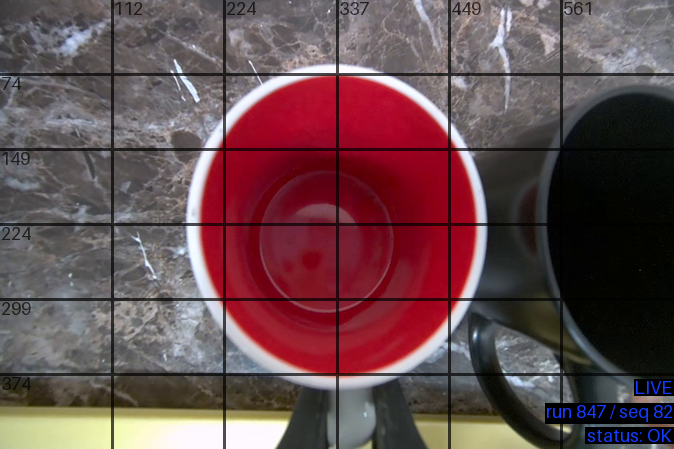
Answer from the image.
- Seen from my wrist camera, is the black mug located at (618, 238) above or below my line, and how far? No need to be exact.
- About 3 cm up.
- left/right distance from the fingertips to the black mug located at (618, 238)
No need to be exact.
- 12 cm right, roughly.
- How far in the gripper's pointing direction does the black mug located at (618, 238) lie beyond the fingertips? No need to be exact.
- Close to 3 cm.
